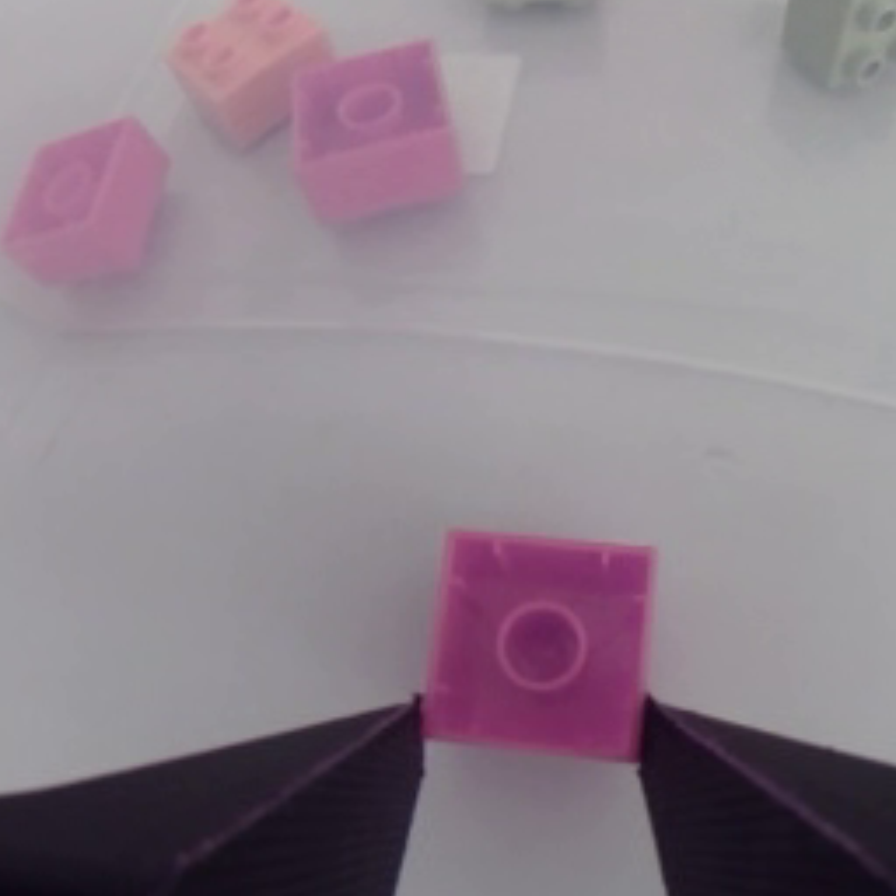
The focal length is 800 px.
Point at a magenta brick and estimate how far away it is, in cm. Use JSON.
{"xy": [544, 638], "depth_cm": 11.0}
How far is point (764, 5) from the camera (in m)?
0.17
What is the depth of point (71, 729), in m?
0.14
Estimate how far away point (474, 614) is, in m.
0.11
